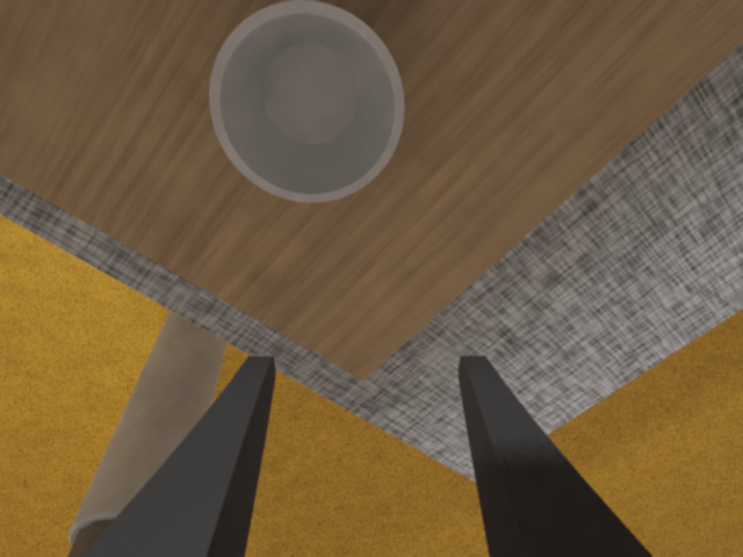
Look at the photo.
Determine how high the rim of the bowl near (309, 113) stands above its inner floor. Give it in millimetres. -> About 37 mm.
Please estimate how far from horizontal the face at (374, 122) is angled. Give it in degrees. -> About 66 deg.
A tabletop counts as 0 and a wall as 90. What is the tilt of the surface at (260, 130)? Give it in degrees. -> About 60 deg.
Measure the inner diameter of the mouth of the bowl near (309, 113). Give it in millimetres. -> About 76 mm.
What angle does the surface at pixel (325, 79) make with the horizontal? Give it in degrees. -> About 0 deg.
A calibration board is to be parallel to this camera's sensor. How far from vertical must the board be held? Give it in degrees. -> About 57 deg.
